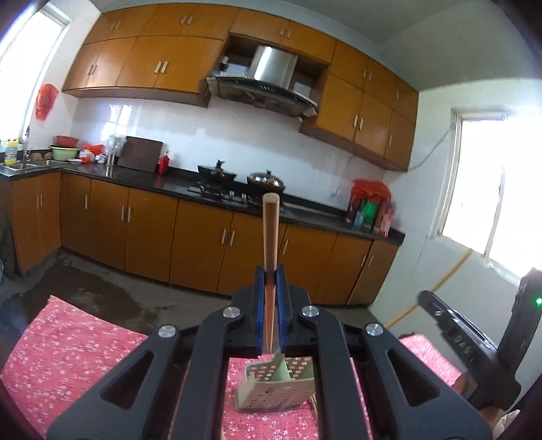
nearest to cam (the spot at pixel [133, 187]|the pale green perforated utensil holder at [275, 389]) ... pale green perforated utensil holder at [275, 389]
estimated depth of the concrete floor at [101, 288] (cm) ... 110
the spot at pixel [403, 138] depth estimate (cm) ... 166
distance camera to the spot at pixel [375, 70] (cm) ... 142
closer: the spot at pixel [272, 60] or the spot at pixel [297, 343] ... spot at pixel [297, 343]
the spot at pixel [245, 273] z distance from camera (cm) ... 151
